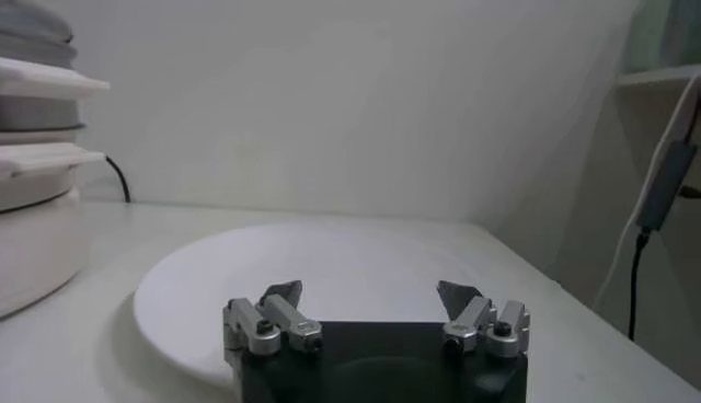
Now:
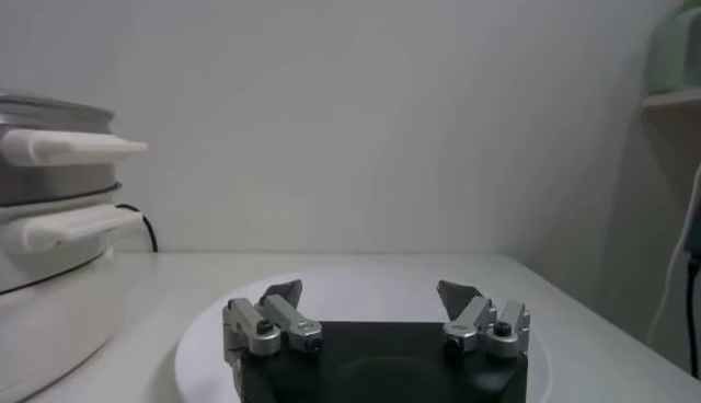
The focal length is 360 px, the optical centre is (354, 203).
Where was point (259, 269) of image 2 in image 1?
[230, 223]
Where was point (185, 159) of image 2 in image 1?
[159, 109]
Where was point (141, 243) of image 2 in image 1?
[113, 192]
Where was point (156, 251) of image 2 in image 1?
[128, 201]
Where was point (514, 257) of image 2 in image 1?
[481, 226]
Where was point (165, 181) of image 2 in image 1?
[138, 130]
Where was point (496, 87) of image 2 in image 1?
[477, 54]
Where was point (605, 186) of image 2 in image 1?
[573, 162]
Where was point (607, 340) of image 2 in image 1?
[551, 299]
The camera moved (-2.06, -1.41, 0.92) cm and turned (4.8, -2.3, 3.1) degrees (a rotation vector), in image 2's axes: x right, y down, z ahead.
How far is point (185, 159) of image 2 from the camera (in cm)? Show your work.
In image 1: (159, 109)
Lens distortion: small
With the camera's turn undone = (159, 109) rotated by (-4.8, 2.3, -3.1) degrees = (177, 152)
Parallax in x = 177 − 185 = -8 px, too small to triangulate
Depth by eye ≈ 61.0 cm
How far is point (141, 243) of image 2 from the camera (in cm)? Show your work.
In image 1: (113, 192)
Lens distortion: small
With the camera's turn undone = (113, 192) rotated by (-4.8, 2.3, -3.1) degrees = (133, 234)
Parallax in y = 234 − 243 = -9 px, too small to triangulate
Depth by eye ≈ 63.0 cm
